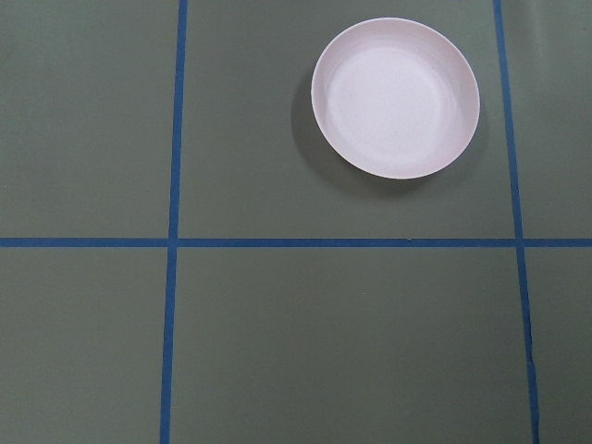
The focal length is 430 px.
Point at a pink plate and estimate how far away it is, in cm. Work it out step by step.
Pixel: (395, 92)
Endpoints: (312, 98), (478, 98)
Size in pixels = 478 − 312 = 166 px
Physical size ≈ 19.8 cm
Distance from the camera = focal length × physical size / size in pixels = 430 × 19.8 / 166 = 51.3 cm
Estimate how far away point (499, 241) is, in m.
0.51
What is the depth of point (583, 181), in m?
0.53
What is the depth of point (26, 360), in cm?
44.6
